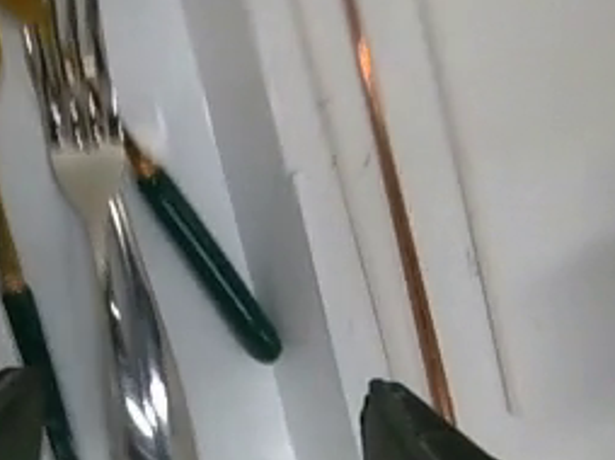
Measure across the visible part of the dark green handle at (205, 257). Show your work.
True span ≈ 7.9 cm
Opposite edges: (148, 172), (273, 359)
Span in pixels = √((273 − 148)² + (359 − 172)²) = 225 px
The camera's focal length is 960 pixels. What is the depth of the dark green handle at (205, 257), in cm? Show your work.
Depth = focal length × true span ÷ span in pixels = 960 × 7.9 ÷ 225 = 33.7 cm
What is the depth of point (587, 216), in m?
0.456
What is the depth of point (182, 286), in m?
0.325
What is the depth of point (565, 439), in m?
0.455
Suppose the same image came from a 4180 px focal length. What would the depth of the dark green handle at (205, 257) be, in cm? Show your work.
Depth = focal length × true span ÷ span in pixels = 4180 × 7.9 ÷ 225 = 146.8 cm
